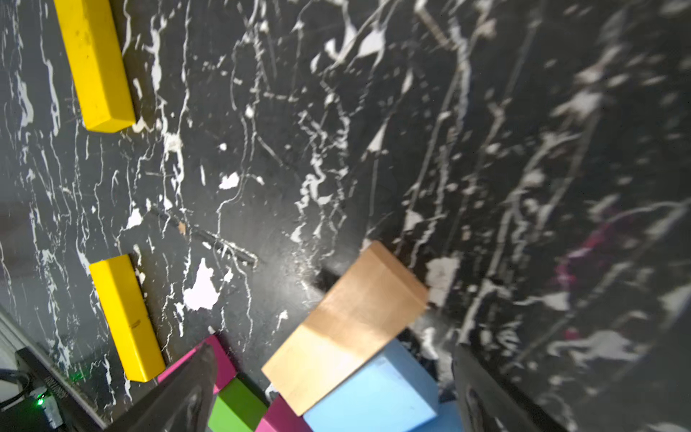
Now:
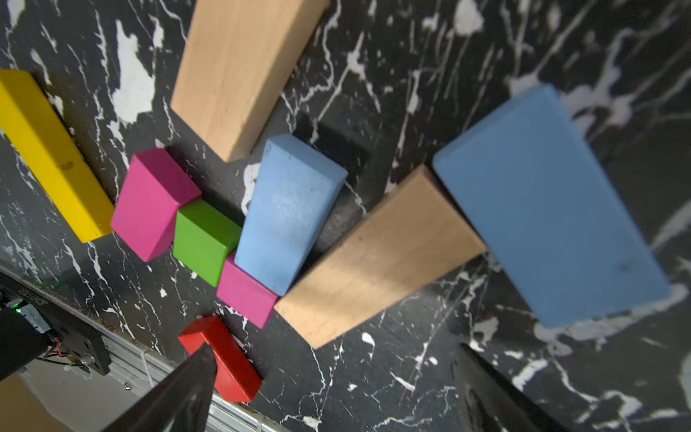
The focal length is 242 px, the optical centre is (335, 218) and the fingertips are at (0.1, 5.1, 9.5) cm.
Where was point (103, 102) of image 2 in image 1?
[176, 290]
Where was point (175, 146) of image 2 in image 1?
[223, 336]
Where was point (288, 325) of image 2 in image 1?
out of view
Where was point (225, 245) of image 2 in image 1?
[251, 430]
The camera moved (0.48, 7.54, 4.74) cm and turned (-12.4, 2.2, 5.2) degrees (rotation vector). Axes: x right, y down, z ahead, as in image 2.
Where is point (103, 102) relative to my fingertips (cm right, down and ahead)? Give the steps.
Same point in image 1: (176, 290)
Lens distortion: small, but non-square pixels can throw off triangulation
Depth by eye ≈ 12.3 cm
Right of the camera ≈ -11.8 cm
Down from the camera ≈ -5.5 cm
From the fingertips = (right, down, depth) − fingertips = (-11.8, -5.5, 12.3) − (0.1, 5.1, 9.5) = (-11.9, -10.6, 2.8) cm
Between the fingers? no
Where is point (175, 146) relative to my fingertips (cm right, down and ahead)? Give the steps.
Same point in image 1: (223, 336)
Lens distortion: small, but non-square pixels can throw off triangulation
Depth by eye ≈ 11.9 cm
Right of the camera ≈ -7.8 cm
Down from the camera ≈ -3.3 cm
From the fingertips = (right, down, depth) − fingertips = (-7.8, -3.3, 11.9) − (0.1, 5.1, 9.5) = (-7.9, -8.4, 2.4) cm
Between the fingers? no
